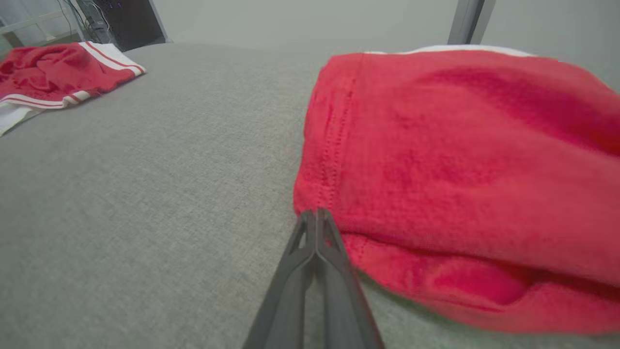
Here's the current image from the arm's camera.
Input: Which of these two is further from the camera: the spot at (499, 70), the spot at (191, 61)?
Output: The spot at (191, 61).
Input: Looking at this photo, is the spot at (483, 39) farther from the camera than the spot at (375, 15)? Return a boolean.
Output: False
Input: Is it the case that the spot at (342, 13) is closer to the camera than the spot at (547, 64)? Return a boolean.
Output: False
